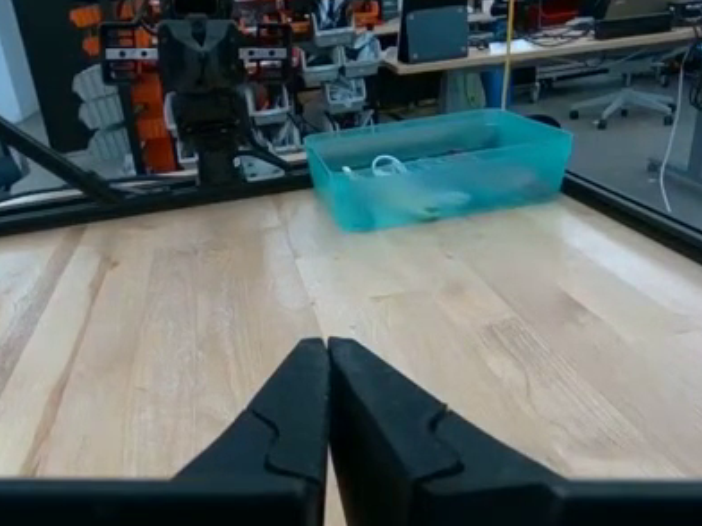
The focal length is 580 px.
The distance from the camera to the bin @ 439,167 is 24 inches.
The camera depth at pixel 341,92 is 96 inches.
From where the picture was taken, pixel 169,426 is about 14 inches away.
Along the camera's viewing axis, pixel 145,144 is 113 inches out.
Pixel 360,47 lies at roughly 95 inches from the camera.
Pixel 330,516 appears at a camera distance of 11 inches.
Of pixel 316,469 and pixel 68,449, the camera is closer to pixel 316,469.
